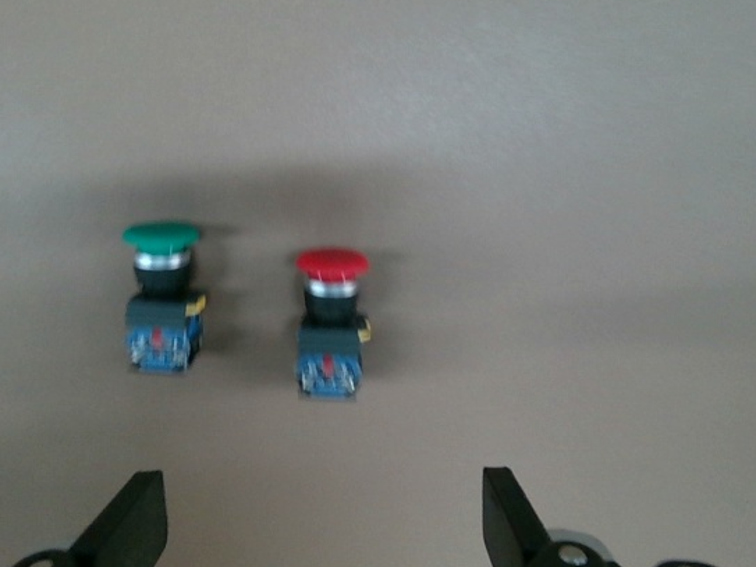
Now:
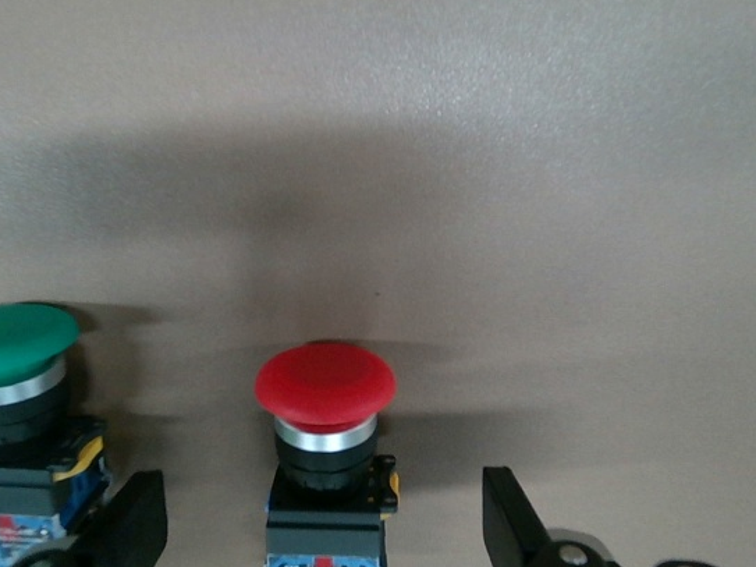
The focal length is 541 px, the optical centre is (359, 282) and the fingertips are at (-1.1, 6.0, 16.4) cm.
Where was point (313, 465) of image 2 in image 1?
[324, 306]
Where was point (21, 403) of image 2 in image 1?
[171, 269]
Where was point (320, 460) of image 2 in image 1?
[328, 303]
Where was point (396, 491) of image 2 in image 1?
[367, 327]
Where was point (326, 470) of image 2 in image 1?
[331, 308]
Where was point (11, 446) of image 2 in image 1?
[162, 294]
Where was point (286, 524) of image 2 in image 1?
[307, 333]
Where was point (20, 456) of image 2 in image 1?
[167, 299]
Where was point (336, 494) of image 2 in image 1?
[335, 321]
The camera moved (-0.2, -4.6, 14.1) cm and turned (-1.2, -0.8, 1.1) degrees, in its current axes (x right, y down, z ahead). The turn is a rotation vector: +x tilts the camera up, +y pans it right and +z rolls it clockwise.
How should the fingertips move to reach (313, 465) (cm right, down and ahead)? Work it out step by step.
Match in image 1: (324, 306)
Lens distortion: small
Without the rotation = (324, 306) rotated by (1.2, 0.8, -1.1) degrees = (332, 295)
Parallax in y = 295 − 465 = -170 px
Pixels from centre = 295 − 282 = 13 px
Depth = (focal length × move down − pixels from centre × move ahead) ÷ parallax = (541 × (-4.6) − 13 × 14.1) ÷ (-170) = (-2488.6 − 183.3) ÷ (-170) = -2671.9 ÷ (-170) = 15.7 cm
Right of the camera = (x − centre x) × depth ÷ focal length = (313 − 359) × 15.7 ÷ 541 = -1.3 cm
Down from the camera = (y − centre y) × depth ÷ focal length = (465 − 282) × 15.7 ÷ 541 = 5.3 cm
From the fingertips = (right, down, depth) − fingertips = (-1.3, 5.3, 15.7) − (-1.1, 6.0, 16.4) = (-0.2, -0.7, -0.7) cm
Between the fingers? yes
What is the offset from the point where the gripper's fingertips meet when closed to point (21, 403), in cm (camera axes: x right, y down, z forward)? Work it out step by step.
Match in image 1: (171, 269)
Lens distortion: small
Without the rotation = (171, 269) rotated by (1.2, 0.8, -1.1) degrees = (179, 261)
Parallax in x = 179 − 21 = 158 px
Pixels from centre = 179 − 359 = -180 px
Depth = (focal length × move right − pixels from centre × move ahead) ÷ parallax = (541 × (-0.2) − (-180) × 14.1) ÷ 158 = (-108.2 − (-2538)) ÷ 158 = 2429.8 ÷ 158 = 15.4 cm
Right of the camera ≈ -9.8 cm
Down from the camera ≈ 3.5 cm
From the fingertips = (right, down, depth) − fingertips = (-9.8, 3.5, 15.4) − (-1.1, 6.0, 16.4) = (-8.7, -2.5, -1.0) cm
Between the fingers? no
